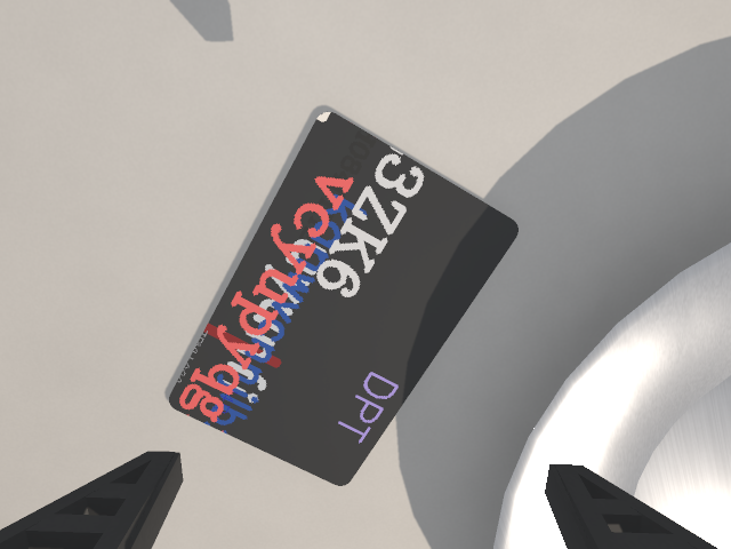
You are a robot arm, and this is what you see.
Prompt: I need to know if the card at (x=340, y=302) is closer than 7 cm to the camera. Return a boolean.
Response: False

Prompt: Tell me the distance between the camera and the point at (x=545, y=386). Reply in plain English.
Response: Seen from the camera, the point at (x=545, y=386) lies at a depth of 14.3 cm.

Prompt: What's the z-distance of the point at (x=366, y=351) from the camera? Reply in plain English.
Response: The range from the camera to the point at (x=366, y=351) is 13.9 cm.

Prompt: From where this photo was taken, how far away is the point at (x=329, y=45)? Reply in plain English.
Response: The camera is separated from the point at (x=329, y=45) by 11.7 cm.

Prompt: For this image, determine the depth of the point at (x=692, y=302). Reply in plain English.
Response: The point at (x=692, y=302) appears at a camera distance of 12.0 cm.

